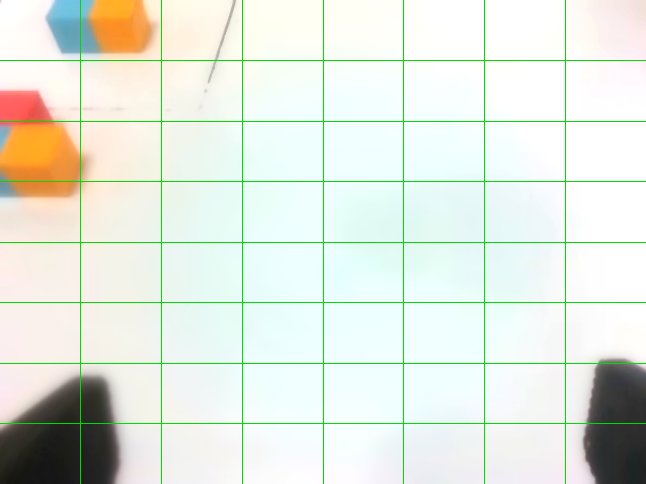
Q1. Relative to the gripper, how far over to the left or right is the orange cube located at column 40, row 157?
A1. left: 0.196 m

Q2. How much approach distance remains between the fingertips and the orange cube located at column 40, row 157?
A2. 0.342 m

